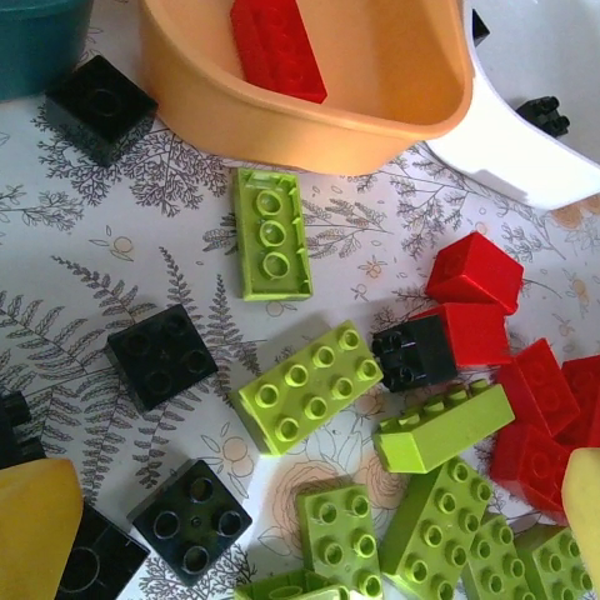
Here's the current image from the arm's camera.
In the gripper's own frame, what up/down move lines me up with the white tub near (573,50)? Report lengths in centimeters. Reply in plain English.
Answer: The up/down move of the end effector in its own frame that lines it up with the white tub near (573,50) is 8 cm up.
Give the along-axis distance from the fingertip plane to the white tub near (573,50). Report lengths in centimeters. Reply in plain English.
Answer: The remaining forward travel before the fingers are even with the white tub near (573,50) is 38 cm.
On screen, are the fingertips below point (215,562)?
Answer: No.
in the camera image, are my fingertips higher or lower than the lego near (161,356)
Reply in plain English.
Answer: The fingertips are lower in the camera image.
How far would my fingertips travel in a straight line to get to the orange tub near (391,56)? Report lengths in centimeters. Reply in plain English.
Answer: The distance separating the orange tub near (391,56) from the fingertips is 27 cm.
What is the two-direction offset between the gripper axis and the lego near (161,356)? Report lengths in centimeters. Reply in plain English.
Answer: In the gripper's own frame, pointing the fingers straight at the lego near (161,356) calls for a shift of 6 cm to the left and 3 cm down.
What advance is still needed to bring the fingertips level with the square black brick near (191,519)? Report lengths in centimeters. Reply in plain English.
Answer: Ignoring sideways offset, the square black brick near (191,519) is ahead of the fingertips along the gripper's axis by 5 cm.
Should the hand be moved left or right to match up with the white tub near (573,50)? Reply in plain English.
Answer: Relative to the end effector, the white tub near (573,50) falls on the right.
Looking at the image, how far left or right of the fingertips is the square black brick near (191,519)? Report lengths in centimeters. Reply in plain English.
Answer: The side-to-side move that centers the gripper on the square black brick near (191,519) is 4 cm to the left.
